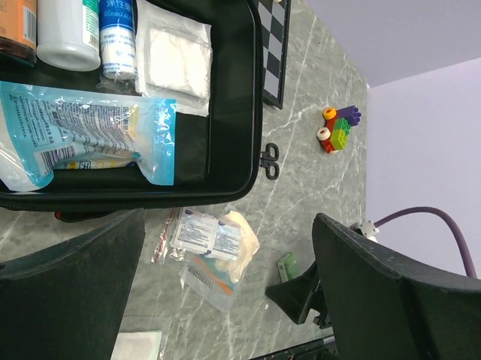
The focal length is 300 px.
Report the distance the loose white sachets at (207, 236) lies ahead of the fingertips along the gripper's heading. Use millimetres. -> 100 millimetres
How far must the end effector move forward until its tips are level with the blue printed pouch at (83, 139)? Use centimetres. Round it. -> 10 centimetres
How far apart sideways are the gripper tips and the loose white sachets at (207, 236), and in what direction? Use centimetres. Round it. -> 4 centimetres left
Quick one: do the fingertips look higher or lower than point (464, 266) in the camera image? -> higher
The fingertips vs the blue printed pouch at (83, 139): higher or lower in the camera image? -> lower
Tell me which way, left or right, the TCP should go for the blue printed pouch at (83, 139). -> left
